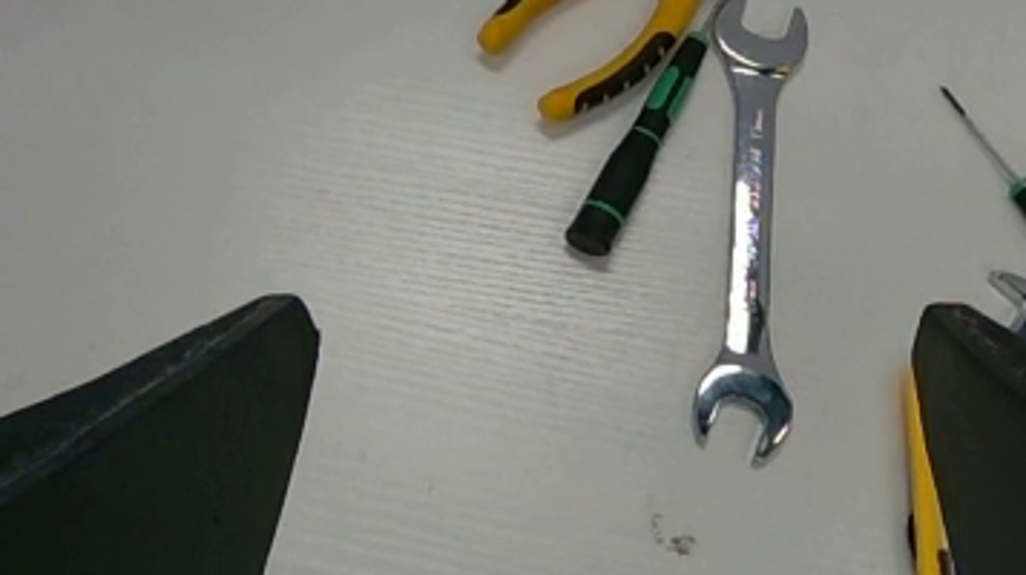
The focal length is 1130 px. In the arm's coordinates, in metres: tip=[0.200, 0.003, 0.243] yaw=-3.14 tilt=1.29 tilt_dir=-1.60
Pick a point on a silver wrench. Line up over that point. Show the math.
Silver wrench: at (751, 222)
Where the gripper would land: (555, 530)
Offset right in the picture ≈ 0.067 m
Offset up in the picture ≈ 0.109 m
Picture right, in the arm's axes = (cos(yaw), sin(yaw)) = (cos(-3.14), sin(-3.14)) = (-1.000, -0.002)
Picture up, in the arm's axes = (-sin(yaw), cos(yaw)) = (0.002, -1.000)
Move = offset right * picture right + offset up * picture up = 0.067 * (-1.000, -0.002) + 0.109 * (0.002, -1.000) = (-0.067, -0.109) m
Target = tip + move = (0.200, 0.003) + (-0.067, -0.109) = (0.133, -0.106) m
Length of the move = sqrt((-0.067)^2 + (-0.109)^2) = 0.128 m
Lined up before the move (within 0.02 m)? 0.128 >= 0.02, so no
